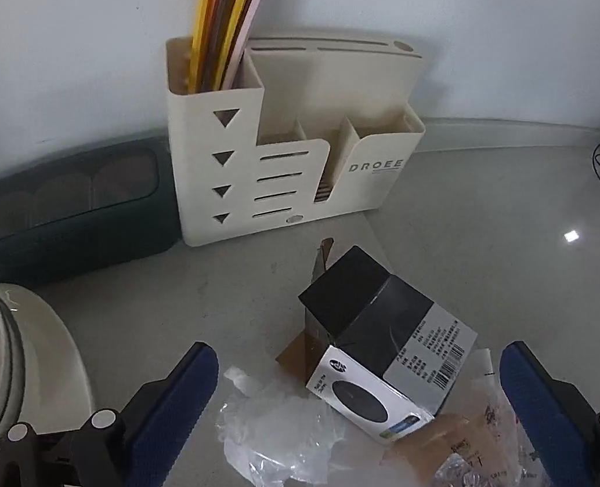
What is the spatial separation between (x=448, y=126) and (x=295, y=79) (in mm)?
269

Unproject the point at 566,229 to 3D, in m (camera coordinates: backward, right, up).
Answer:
(-0.440, 0.409, 0.023)

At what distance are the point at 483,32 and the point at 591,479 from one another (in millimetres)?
397

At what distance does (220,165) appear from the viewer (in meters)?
0.236

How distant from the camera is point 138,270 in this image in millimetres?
296

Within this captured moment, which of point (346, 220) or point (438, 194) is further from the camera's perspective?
point (438, 194)

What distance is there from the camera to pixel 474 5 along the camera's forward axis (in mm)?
259

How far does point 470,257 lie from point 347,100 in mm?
230

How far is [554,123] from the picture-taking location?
0.510 m

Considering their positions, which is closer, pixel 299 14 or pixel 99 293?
pixel 299 14

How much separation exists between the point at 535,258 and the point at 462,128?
203 mm

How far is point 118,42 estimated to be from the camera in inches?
7.99

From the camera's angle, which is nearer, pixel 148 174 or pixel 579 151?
pixel 148 174

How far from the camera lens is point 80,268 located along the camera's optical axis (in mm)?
269

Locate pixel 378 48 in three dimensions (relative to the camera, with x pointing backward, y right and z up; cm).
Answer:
(-24.7, 5.6, 15.4)

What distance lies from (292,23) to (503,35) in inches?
9.68

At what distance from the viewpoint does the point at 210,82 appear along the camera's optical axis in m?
0.225

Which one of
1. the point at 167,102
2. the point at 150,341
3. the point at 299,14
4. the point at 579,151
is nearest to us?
the point at 167,102

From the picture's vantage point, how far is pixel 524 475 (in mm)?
202

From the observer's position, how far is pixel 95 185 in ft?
0.809

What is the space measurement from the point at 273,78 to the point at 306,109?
0.144ft

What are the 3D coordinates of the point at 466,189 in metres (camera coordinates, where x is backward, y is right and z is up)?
(-0.427, 0.216, 0.072)

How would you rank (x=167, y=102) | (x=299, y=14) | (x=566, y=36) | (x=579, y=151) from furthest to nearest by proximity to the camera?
(x=579, y=151)
(x=566, y=36)
(x=299, y=14)
(x=167, y=102)
